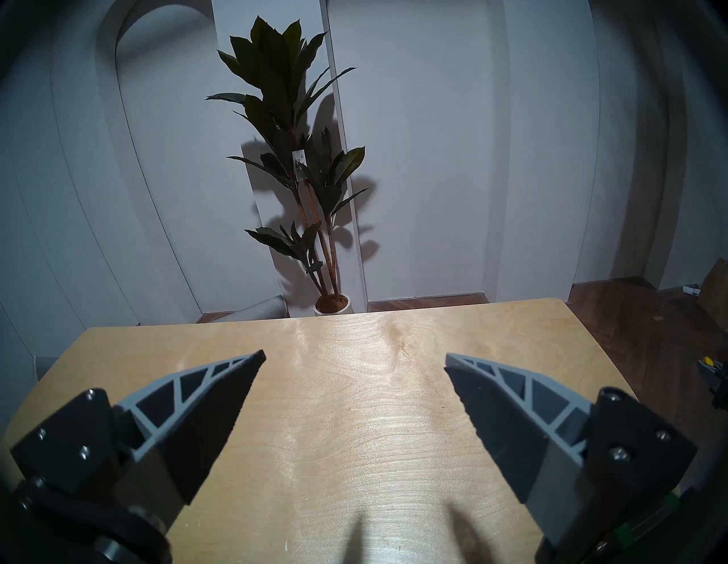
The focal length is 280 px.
| estimated depth of pixel (100, 165) | 1.34 metres |
| distance camera to pixel (611, 265) | 1.67 metres |
| distance from pixel (94, 156) to pixel (111, 211) | 0.35 metres |
| d(pixel (387, 368), pixel (100, 165)) | 1.97 metres |
| line length pixel (346, 443) to pixel (611, 265) | 2.24 metres |
| pixel (111, 211) distance to camera | 1.48 metres |
